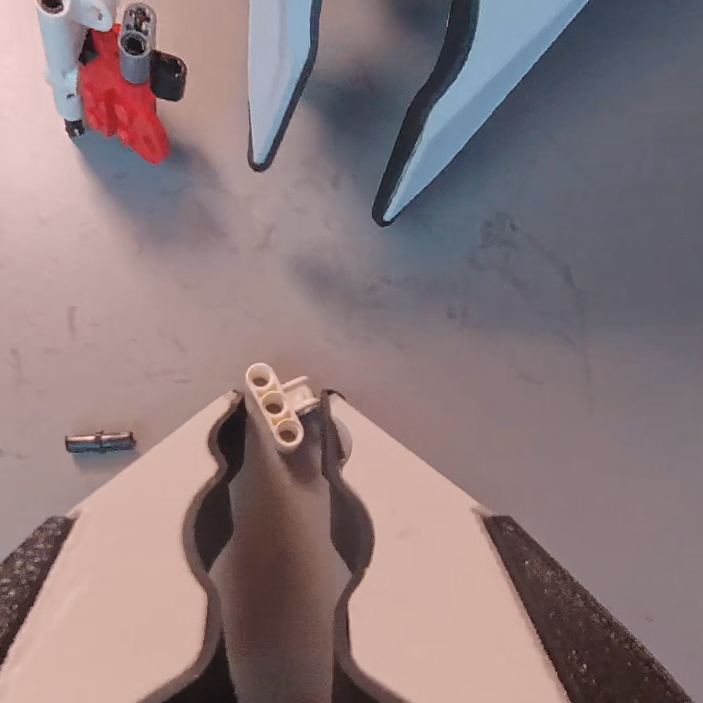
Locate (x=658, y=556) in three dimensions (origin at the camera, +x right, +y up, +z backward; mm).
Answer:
(80, -56, -156)

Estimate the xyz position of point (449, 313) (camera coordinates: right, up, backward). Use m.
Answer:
(0.027, 0.008, -0.174)

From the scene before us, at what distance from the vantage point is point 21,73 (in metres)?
0.180

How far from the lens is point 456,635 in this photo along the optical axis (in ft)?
0.235

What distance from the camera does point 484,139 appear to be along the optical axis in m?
0.198

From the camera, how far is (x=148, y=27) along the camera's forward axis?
151mm

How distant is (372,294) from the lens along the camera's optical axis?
0.172 metres

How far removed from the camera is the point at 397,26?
0.683ft

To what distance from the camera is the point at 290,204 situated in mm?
178

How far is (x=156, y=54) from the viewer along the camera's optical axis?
0.164 metres

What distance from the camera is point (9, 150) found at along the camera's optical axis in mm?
170

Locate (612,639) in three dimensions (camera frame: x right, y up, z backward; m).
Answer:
(0.033, -0.038, -0.073)
